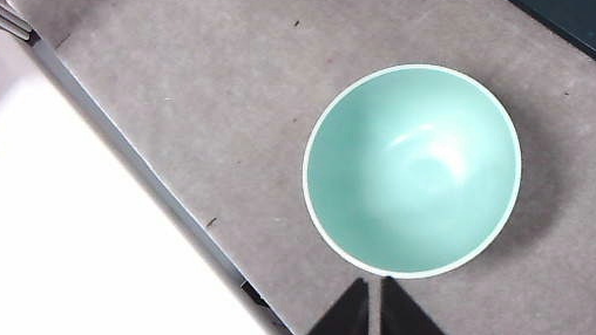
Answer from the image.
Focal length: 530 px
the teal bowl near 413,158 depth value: 0.333 metres
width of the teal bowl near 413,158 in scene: 0.115 metres
